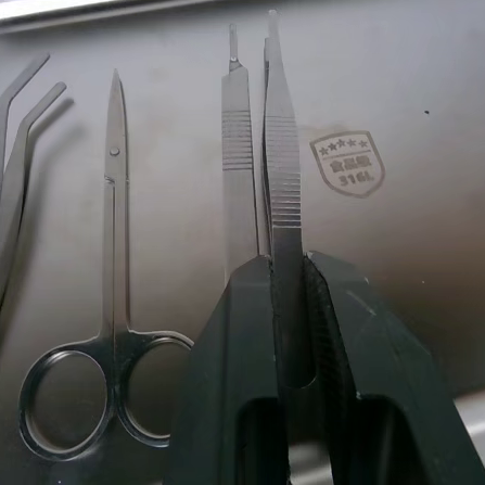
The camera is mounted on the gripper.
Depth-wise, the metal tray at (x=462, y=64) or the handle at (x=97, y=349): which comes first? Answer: handle
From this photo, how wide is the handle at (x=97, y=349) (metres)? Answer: 0.021
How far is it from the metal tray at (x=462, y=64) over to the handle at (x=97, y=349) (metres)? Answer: 0.147
